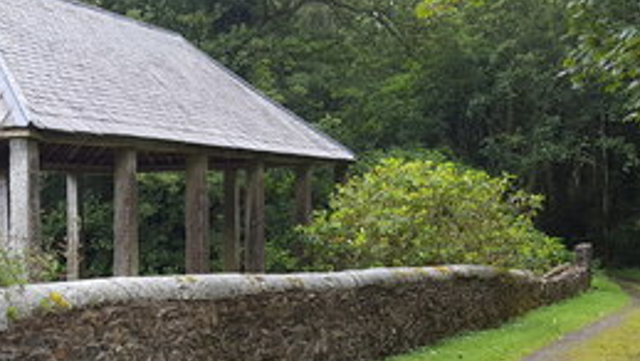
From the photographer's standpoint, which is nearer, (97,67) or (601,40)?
(601,40)

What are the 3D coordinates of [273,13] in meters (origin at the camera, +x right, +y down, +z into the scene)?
(-1.55, -5.16, 30.18)

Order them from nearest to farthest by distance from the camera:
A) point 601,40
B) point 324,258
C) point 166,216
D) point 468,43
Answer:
point 601,40 < point 324,258 < point 166,216 < point 468,43

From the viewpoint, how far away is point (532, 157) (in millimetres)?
34191

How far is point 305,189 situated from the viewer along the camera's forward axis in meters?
19.1

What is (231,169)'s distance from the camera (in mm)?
18682

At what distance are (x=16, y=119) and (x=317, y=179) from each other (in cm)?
2048

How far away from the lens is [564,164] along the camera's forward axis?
39.0 metres

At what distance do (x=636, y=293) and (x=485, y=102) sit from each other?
32.4ft

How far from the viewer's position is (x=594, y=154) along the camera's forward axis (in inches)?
1455

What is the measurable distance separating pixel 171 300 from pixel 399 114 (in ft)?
83.1

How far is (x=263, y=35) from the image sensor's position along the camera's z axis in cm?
2990

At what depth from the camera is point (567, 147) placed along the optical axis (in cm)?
3489

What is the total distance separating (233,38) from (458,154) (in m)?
11.4

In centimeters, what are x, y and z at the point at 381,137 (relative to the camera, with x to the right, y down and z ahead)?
(200, -142, 3291)

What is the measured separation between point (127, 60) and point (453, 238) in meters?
6.68

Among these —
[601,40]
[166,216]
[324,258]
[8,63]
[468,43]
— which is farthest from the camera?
[468,43]

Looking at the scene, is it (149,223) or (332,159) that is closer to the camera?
(332,159)

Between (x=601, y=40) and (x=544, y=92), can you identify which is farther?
(x=544, y=92)

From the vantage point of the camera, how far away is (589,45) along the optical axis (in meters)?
7.19

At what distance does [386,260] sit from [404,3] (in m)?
15.5

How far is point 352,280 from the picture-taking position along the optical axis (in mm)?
11253

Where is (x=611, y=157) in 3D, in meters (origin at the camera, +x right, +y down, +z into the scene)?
(10.96, -0.78, 38.26)
